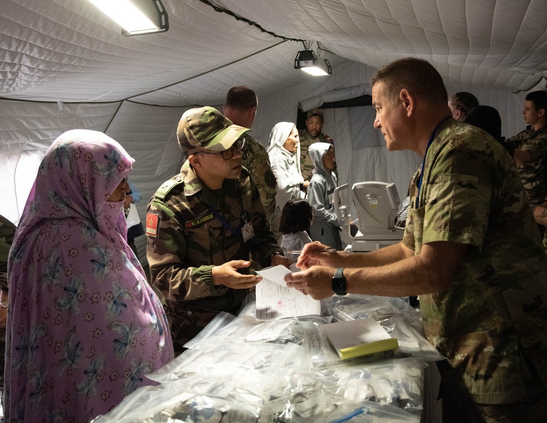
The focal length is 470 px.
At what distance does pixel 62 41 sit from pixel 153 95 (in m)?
2.75

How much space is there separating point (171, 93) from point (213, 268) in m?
4.14

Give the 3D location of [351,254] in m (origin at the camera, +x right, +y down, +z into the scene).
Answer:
(0.30, 0.16, 1.81)

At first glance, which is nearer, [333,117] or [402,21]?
[402,21]

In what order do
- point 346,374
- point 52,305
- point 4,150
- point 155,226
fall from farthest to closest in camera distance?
point 4,150 → point 155,226 → point 52,305 → point 346,374

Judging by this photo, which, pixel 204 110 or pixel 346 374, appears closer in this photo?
pixel 346 374

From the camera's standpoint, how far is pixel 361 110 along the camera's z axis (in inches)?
282

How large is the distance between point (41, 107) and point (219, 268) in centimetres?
306

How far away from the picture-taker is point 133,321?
1655mm

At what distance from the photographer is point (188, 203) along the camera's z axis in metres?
2.01

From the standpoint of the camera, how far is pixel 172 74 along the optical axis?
4.42 metres

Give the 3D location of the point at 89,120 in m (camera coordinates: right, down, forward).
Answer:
(-1.83, -0.91, 4.71)

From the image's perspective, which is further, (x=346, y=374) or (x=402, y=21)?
(x=402, y=21)

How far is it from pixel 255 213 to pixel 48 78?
203 centimetres

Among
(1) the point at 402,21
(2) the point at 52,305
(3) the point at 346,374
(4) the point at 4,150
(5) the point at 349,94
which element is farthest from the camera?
(5) the point at 349,94

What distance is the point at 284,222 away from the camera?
3.84m

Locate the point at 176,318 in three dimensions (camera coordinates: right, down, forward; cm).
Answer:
(-43, 47, 208)

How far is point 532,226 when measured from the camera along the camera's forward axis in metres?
1.33

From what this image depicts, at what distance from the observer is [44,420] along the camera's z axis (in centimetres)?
152

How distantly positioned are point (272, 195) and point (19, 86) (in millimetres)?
1969

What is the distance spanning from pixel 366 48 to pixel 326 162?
1.36 metres

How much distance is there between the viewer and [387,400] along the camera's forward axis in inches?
41.4

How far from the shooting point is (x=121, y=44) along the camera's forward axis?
297 cm
